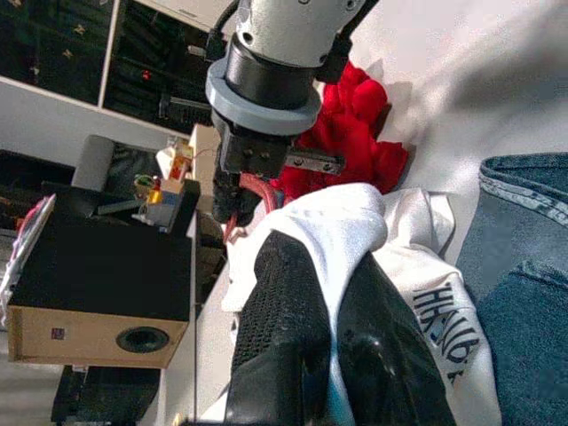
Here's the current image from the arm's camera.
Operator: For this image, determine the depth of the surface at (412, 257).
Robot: Depth: 20.0cm.
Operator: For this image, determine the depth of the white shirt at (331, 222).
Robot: Depth: 7.9cm.
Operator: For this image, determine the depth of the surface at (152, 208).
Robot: Depth: 108.2cm.
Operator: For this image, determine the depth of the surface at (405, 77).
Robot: Depth: 31.8cm.
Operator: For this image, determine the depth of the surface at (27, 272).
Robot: Depth: 74.4cm.
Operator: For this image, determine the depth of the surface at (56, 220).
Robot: Depth: 85.6cm.
